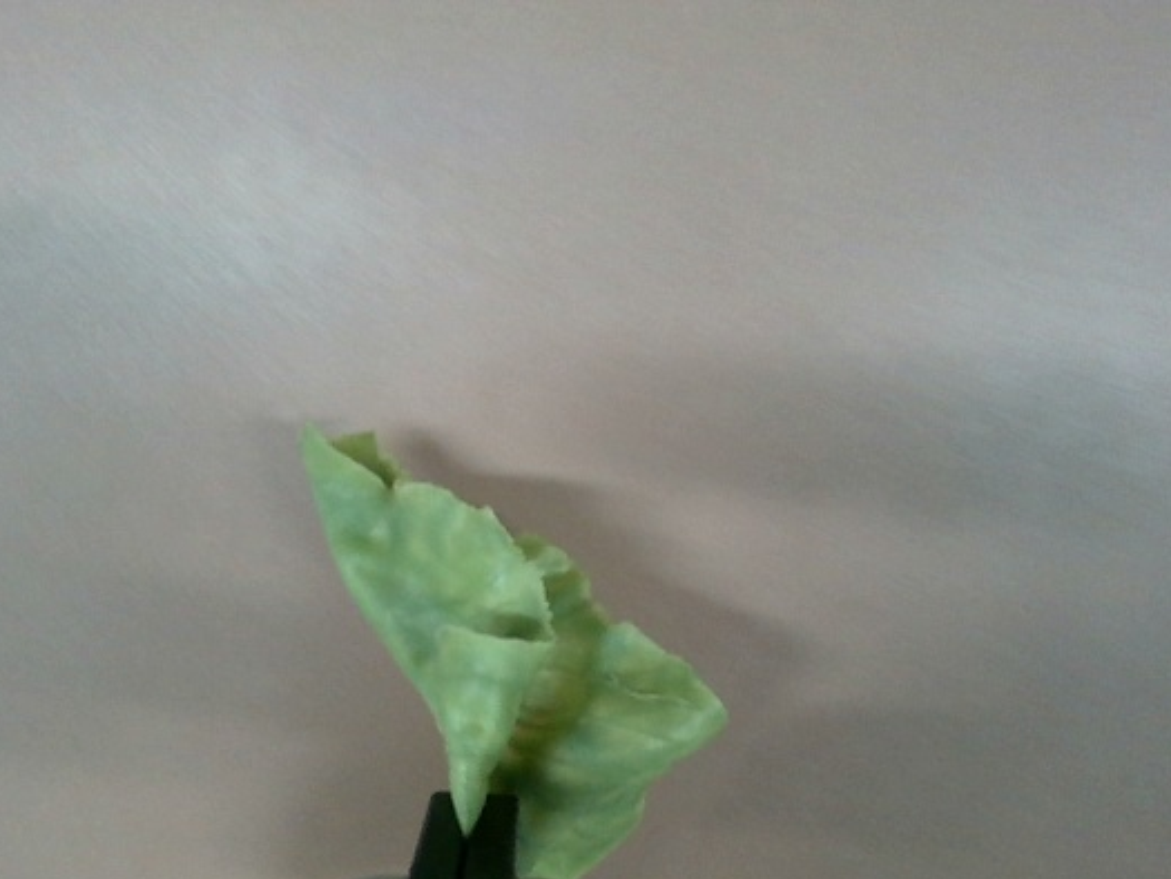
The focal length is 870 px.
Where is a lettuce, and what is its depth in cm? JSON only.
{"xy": [509, 670], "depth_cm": 15.0}
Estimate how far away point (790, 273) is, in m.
0.194
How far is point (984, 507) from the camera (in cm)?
20.2
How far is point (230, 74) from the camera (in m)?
0.194
